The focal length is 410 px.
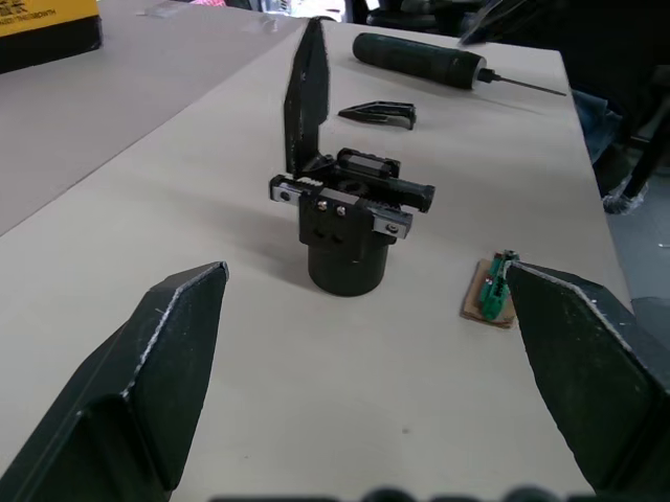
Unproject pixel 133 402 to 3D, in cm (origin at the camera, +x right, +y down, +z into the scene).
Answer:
(-2.9, 2.2, 5.8)

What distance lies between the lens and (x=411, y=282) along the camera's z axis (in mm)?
245

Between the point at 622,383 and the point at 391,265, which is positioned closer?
the point at 622,383

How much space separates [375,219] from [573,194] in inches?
8.37

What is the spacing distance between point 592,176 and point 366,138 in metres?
0.195

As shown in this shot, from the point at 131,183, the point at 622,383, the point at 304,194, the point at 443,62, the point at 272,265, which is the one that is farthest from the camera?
the point at 443,62

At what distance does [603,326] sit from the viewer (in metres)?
0.067

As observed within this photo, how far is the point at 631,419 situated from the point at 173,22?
769mm

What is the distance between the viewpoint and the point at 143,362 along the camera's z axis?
0.062m

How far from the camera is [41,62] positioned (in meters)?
0.477

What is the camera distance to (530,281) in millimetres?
90

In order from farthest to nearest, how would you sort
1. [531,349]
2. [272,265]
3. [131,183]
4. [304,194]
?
[131,183] > [272,265] > [304,194] > [531,349]

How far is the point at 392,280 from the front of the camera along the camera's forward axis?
24.6 cm

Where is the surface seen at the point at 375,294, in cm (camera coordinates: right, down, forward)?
(2.3, 2.6, 23.7)

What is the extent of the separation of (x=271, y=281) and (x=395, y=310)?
73 millimetres

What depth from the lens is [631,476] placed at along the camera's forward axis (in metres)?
0.063

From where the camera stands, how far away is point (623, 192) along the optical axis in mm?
934

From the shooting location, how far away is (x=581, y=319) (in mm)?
72

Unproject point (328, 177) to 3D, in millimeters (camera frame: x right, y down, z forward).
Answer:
(-3, -38, 222)

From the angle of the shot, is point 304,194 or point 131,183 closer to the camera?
point 304,194

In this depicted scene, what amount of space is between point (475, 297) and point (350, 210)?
96mm

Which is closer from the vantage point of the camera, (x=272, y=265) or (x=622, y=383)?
(x=622, y=383)

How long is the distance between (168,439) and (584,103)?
100.8 cm
